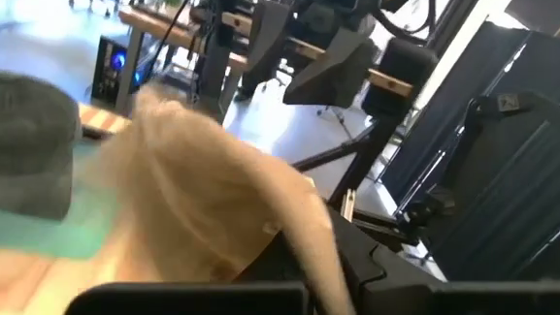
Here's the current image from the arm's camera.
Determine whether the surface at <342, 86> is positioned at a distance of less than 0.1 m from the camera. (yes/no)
no
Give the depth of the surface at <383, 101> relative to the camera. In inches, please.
10.2 in
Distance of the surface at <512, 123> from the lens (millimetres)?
2141 mm
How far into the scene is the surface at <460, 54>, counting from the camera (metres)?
2.794 m
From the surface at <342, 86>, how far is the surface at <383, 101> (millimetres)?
40 mm
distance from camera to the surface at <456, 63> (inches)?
110.4 in
